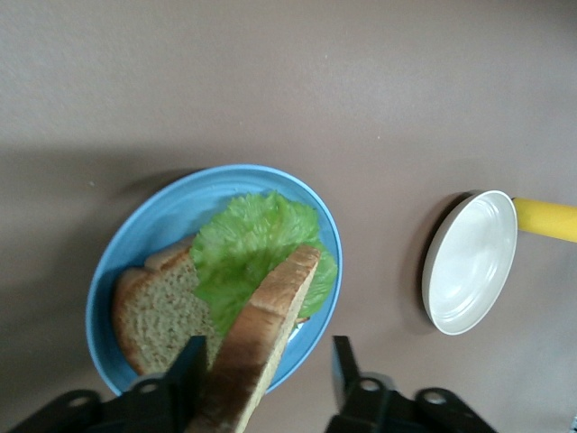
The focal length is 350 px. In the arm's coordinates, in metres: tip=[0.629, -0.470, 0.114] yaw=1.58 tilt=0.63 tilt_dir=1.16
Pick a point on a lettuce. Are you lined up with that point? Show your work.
Lettuce: pixel (248, 257)
Going straight down, the gripper lands at: (199, 275)
Offset right in the picture ≈ 0.036 m
Offset up in the picture ≈ 0.006 m
Picture right, in the arm's axes = (cos(yaw), sin(yaw)) = (cos(1.58), sin(1.58)) = (-0.009, 1.000)
Picture up, in the arm's axes = (-sin(yaw), cos(yaw)) = (-1.000, -0.009)
Move = offset right × picture right + offset up × picture up = 0.036 × (-0.009, 1.000) + 0.006 × (-1.000, -0.009) = (-0.006, 0.036) m
Goal = tip + move = (0.629, -0.470) + (-0.006, 0.036) = (0.623, -0.434) m
Length of the move = √((-0.006)² + 0.036²) = 0.036 m
Lined up (within 0.02 m)? 0.036 ≥ 0.02, so no
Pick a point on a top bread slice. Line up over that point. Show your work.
Top bread slice: pixel (257, 348)
Going straight down, the gripper lands at: (199, 275)
Offset right in the picture ≈ -0.014 m, ignoring height (the point only appears right of the landing spot because of the viewpoint)
Offset up in the picture ≈ 0.019 m, ignoring height (the point only appears below the landing spot because of the viewpoint)
Picture right, in the arm's axes = (cos(yaw), sin(yaw)) = (cos(1.58), sin(1.58)) = (-0.009, 1.000)
Picture up, in the arm's axes = (-sin(yaw), cos(yaw)) = (-1.000, -0.009)
Move = offset right × picture right + offset up × picture up = -0.014 × (-0.009, 1.000) + 0.019 × (-1.000, -0.009) = (-0.019, -0.014) m
Goal = tip + move = (0.629, -0.470) + (-0.019, -0.014) = (0.610, -0.484) m
Length of the move = √((-0.019)² + (-0.014)²) = 0.024 m
Lined up already (within 0.02 m)? 0.024 ≥ 0.02, so no
